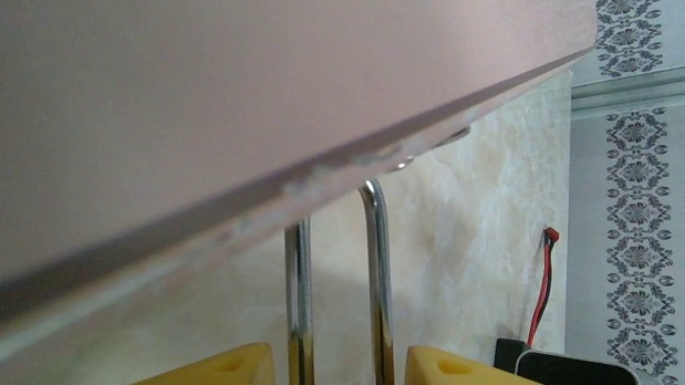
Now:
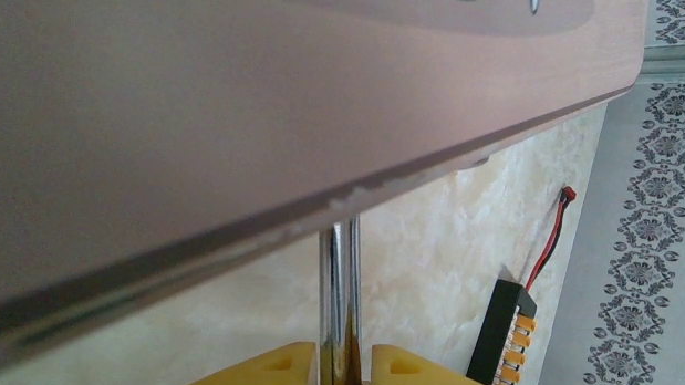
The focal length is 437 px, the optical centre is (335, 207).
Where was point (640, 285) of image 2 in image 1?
[642, 316]
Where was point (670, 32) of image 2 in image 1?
[612, 67]
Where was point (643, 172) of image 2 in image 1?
[618, 200]
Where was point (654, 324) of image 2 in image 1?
[666, 355]
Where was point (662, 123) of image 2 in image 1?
[625, 151]
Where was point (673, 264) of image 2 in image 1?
[670, 289]
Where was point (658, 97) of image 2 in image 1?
[616, 127]
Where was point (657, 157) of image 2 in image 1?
[629, 184]
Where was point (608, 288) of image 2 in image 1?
[611, 323]
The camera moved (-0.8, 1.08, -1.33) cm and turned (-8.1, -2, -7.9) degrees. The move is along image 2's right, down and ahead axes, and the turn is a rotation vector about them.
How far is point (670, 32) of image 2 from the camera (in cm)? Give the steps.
Match in image 1: (612, 67)
Lens distortion: small
Without the rotation = (612, 67) rotated by (8.1, 2, 7.9) degrees = (672, 36)
Shift in y = 36 - 32 = 4 px, too small to triangulate
Depth ≈ 56.9 cm
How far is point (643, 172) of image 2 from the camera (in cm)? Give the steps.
Match in image 1: (618, 200)
Lens distortion: small
Without the rotation = (618, 200) rotated by (8.1, 2, 7.9) degrees = (644, 178)
Shift in y = 178 - 172 = 6 px, too small to triangulate
Depth ≈ 59.2 cm
